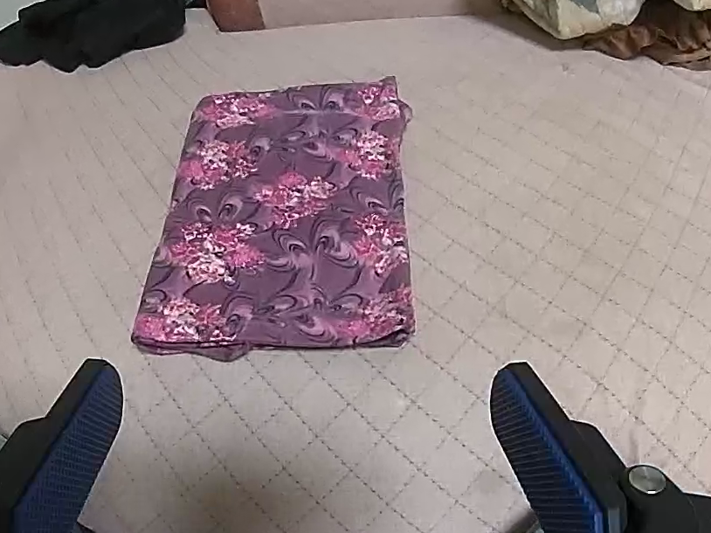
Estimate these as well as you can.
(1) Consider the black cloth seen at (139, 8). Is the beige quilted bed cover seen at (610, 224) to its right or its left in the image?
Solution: right
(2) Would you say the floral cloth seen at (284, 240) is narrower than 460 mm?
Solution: Yes
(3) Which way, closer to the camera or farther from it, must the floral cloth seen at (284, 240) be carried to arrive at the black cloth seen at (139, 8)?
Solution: farther
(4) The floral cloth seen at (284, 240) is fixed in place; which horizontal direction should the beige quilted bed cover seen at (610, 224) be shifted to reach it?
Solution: left
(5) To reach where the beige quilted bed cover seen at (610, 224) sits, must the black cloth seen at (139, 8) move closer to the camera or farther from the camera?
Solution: closer
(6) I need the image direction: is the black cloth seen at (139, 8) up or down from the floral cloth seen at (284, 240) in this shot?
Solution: up
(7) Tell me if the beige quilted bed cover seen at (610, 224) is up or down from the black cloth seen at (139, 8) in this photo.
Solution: down
